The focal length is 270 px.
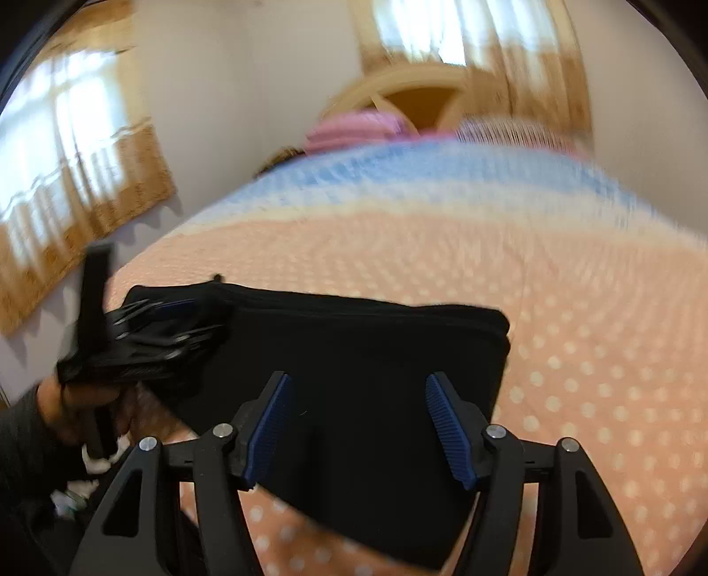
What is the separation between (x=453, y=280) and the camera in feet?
0.77

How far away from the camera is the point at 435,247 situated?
297 mm

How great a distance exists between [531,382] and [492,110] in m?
1.76

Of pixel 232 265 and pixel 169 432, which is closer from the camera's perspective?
pixel 169 432

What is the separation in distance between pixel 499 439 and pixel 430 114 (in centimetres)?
189.6

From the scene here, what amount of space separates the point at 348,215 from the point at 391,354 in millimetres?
346

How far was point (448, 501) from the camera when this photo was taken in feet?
0.32

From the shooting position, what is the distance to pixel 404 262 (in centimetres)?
27.7

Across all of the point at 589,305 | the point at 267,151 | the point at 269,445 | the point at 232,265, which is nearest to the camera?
the point at 269,445

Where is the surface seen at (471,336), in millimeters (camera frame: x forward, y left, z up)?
(156, -70, -19)

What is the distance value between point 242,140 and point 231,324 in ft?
7.60

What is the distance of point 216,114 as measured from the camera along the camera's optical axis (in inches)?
60.58

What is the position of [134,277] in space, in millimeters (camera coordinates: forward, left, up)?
(520, 567, 72)

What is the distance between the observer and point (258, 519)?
117mm

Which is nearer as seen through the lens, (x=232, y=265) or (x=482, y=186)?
(x=232, y=265)

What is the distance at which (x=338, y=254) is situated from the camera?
329 mm

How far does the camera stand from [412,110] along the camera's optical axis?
4.684ft

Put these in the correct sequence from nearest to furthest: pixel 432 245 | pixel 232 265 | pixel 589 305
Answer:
1. pixel 589 305
2. pixel 432 245
3. pixel 232 265

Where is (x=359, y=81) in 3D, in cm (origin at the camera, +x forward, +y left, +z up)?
(140.8, -2.2, 154.2)

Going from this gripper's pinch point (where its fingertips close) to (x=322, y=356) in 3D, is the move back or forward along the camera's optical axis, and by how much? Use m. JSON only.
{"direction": "forward", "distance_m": 0.053}

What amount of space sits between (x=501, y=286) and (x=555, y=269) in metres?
0.08

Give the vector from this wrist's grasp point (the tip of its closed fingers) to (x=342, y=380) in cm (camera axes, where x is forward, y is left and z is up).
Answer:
(3.4, 1.0, -1.0)

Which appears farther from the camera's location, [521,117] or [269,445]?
[521,117]

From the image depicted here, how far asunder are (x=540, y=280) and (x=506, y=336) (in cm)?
9.9

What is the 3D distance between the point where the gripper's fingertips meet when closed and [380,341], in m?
0.05

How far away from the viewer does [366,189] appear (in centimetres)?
56.8

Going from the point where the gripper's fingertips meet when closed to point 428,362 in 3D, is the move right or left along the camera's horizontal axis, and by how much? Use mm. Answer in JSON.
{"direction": "right", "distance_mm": 41}
